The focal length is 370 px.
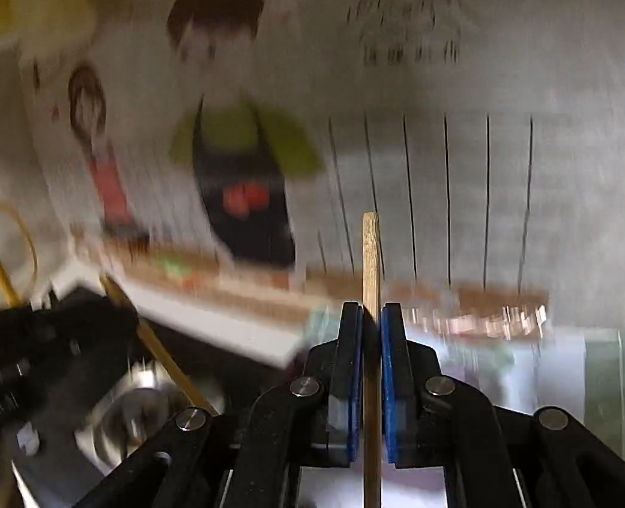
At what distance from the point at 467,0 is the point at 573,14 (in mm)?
94

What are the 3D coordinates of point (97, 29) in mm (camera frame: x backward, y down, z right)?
(-474, -367, -395)

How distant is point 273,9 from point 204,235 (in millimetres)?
362

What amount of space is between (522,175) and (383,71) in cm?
16.5

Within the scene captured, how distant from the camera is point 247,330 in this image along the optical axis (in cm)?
59.0

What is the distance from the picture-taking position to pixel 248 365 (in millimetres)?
519

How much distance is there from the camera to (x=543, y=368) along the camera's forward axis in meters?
0.35

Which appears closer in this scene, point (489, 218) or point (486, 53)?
point (486, 53)

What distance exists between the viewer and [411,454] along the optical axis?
0.225ft

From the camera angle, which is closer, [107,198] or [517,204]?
[517,204]

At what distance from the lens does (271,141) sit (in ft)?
1.38

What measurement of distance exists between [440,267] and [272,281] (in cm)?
25.9

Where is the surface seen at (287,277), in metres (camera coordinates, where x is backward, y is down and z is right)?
(-0.535, 0.034, -0.036)

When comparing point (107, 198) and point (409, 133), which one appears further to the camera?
point (107, 198)

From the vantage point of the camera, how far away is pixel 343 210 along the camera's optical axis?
1.387 ft

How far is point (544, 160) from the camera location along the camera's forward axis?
0.920 ft

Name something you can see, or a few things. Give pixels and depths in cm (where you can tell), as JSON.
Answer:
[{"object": "green checked mat", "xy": [613, 385], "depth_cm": 28.6}, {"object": "spoon", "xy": [157, 349]}, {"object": "thin wooden chopstick", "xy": [371, 266]}]

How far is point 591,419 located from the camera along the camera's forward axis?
0.946 ft
